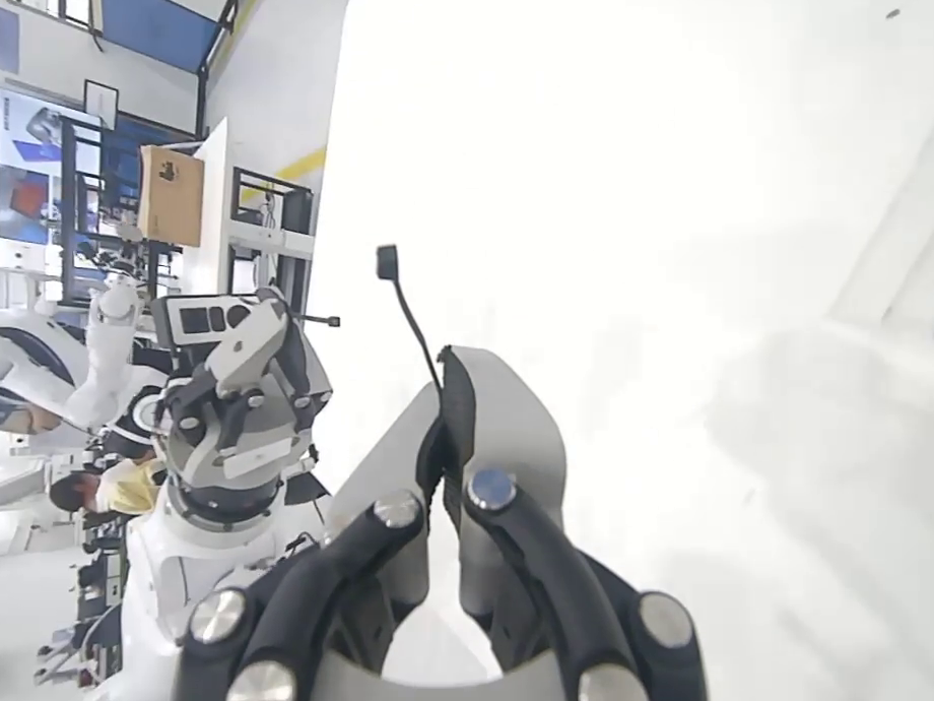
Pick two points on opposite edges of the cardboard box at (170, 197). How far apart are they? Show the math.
Physical span ≈ 28.1 cm
Endpoints: (169, 243), (173, 151)
Span in pixels = sqrt((173 - 169)^2 + (243 - 151)^2) = 92 px
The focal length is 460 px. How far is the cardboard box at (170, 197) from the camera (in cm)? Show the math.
Distance from the camera = focal length * physical span / span in pixels = 460 * 28.1 / 92 = 140.5 cm
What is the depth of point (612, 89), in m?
0.25
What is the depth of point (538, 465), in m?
0.10
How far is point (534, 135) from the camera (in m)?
0.29
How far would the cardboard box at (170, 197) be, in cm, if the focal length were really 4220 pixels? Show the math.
Distance from the camera = focal length * physical span / span in pixels = 4220 * 28.1 / 92 = 1288.9 cm
